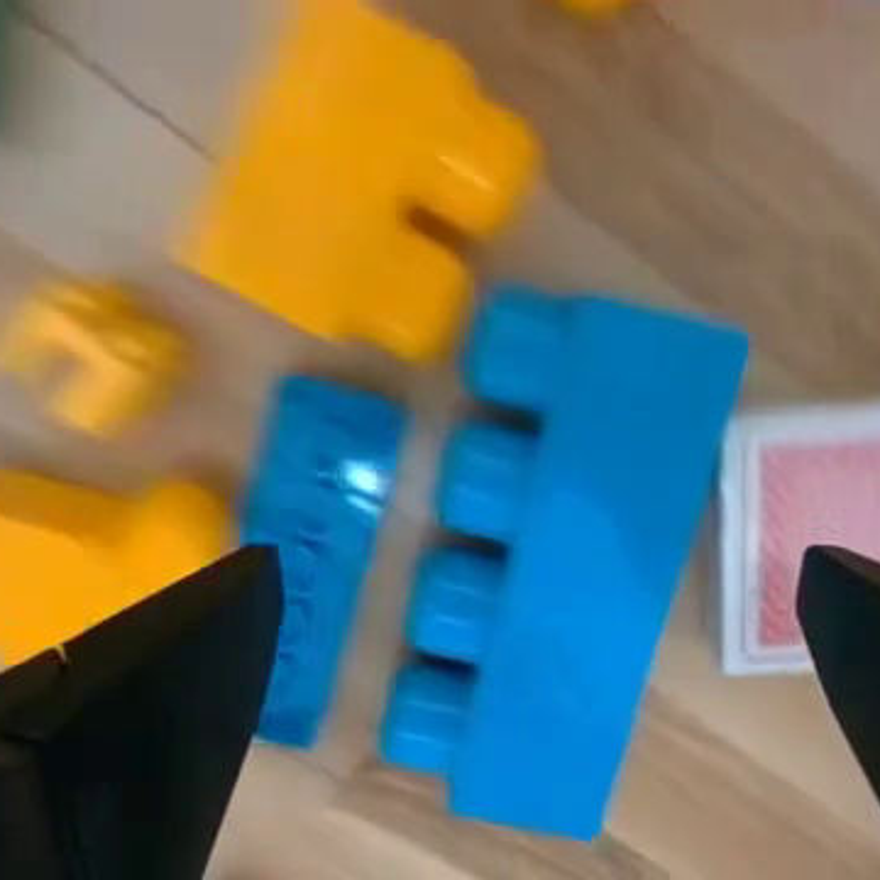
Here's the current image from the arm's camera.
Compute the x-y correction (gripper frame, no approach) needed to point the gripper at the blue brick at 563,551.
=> right: 0.3in / down: 1.1in
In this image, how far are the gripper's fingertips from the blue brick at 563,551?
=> 2.8in
